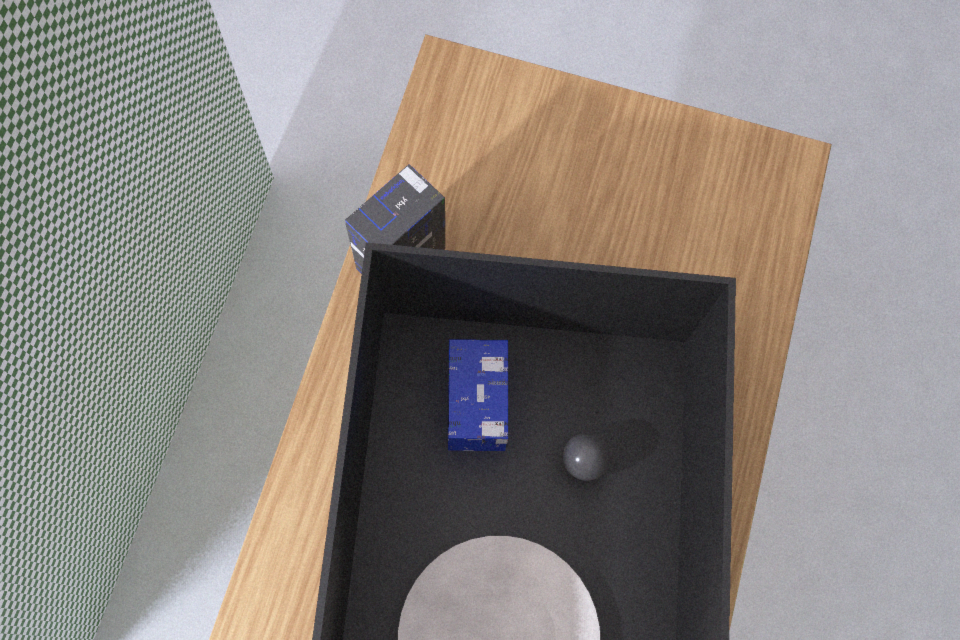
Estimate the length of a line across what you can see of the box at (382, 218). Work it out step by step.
True size ≈ 11.6 cm
Endpoints: (347, 229), (444, 201)
Size in pixels = √((444 - 347)² + (229 - 201)²) = 101 px
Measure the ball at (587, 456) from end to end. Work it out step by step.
True size ≈ 5.5 cm
Endpoints: (587, 433), (587, 480)
Size in pixels = 480 - 433 = 47 px
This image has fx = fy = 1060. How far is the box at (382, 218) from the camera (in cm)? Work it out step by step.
Depth = focal length × true size / size in pixels = 1060 × 11.6 / 101 = 121.7 cm
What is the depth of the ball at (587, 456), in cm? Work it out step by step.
Depth = focal length × true size / size in pixels = 1060 × 5.5 / 47 = 124.0 cm
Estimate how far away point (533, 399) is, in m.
1.314
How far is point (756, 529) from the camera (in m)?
1.965
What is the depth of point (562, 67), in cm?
225.4
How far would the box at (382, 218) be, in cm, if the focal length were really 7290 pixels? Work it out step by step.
Depth = focal length × true size / size in pixels = 7290 × 11.6 / 101 = 837.3 cm
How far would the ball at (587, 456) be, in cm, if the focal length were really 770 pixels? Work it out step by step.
Depth = focal length × true size / size in pixels = 770 × 5.5 / 47 = 90.1 cm
